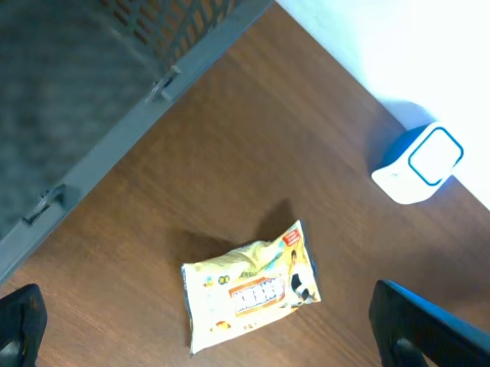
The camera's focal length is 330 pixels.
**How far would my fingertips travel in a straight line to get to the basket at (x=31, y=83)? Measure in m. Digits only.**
0.438

